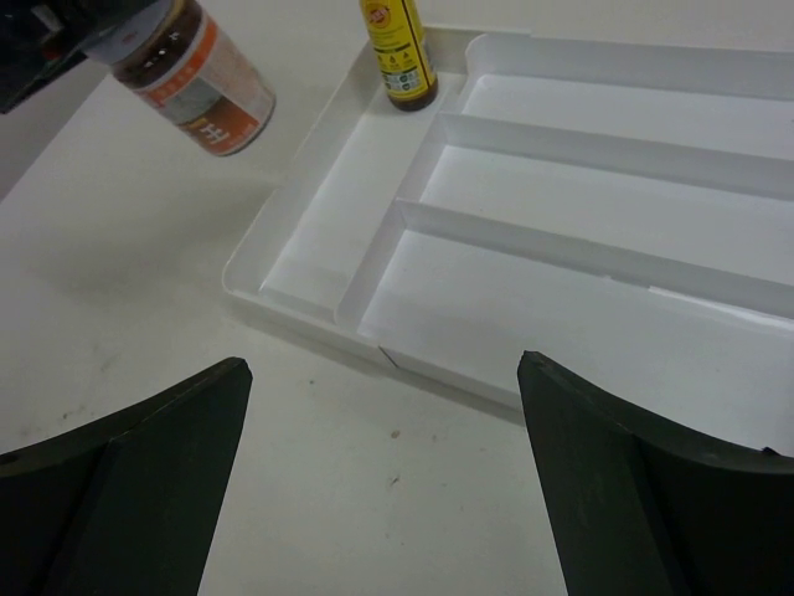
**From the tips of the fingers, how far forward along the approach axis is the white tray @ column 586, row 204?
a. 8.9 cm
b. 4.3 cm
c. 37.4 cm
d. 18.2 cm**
d

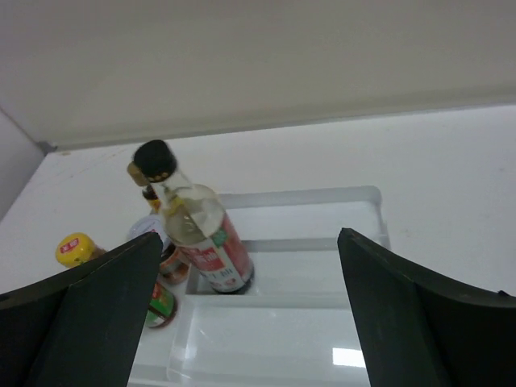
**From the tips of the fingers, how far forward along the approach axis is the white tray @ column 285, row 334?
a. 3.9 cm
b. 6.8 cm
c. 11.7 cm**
a

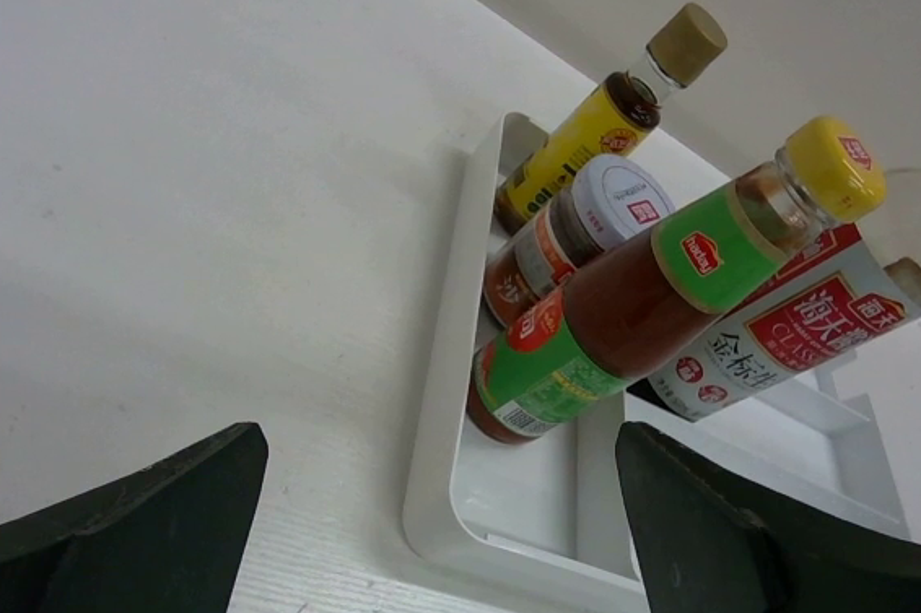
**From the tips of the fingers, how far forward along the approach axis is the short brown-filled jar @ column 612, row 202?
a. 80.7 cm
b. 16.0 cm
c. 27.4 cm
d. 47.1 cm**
b

